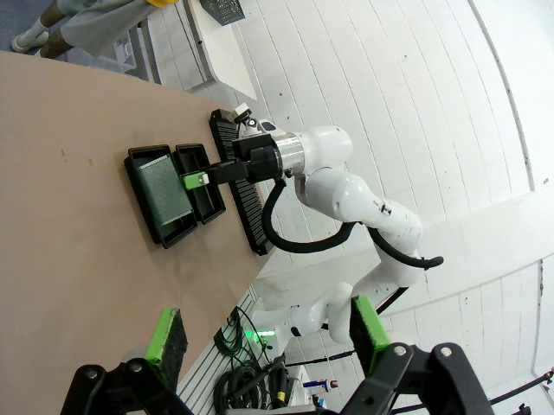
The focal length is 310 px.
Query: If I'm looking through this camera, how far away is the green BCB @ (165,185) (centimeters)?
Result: 57.5 cm
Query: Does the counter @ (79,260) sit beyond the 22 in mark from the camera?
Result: No
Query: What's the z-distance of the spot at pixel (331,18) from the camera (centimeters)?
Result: 192.5 cm
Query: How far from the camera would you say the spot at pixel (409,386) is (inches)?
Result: 3.6 in
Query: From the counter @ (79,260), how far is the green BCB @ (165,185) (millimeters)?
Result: 243 mm
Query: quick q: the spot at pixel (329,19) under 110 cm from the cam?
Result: No
